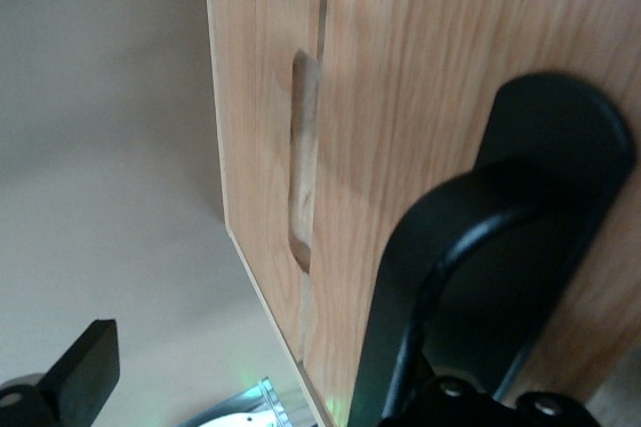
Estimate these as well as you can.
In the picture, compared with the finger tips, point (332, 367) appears lower.
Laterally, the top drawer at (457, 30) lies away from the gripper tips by 2 in right.
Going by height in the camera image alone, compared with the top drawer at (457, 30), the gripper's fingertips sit lower.
